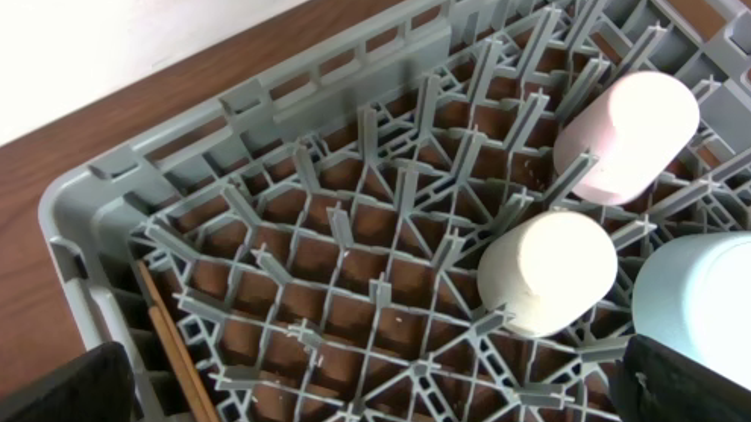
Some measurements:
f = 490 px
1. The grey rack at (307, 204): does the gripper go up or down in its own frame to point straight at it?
down
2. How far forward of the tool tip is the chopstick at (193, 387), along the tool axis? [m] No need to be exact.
0.18
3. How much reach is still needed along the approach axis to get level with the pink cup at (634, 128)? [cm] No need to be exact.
23
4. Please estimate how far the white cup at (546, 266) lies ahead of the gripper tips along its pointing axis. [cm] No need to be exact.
17
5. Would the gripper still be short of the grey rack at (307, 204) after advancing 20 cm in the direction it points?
yep
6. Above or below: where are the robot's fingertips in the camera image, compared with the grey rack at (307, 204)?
below
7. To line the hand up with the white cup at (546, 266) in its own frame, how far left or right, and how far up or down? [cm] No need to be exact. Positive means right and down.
[10, 8]
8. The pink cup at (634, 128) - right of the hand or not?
yep
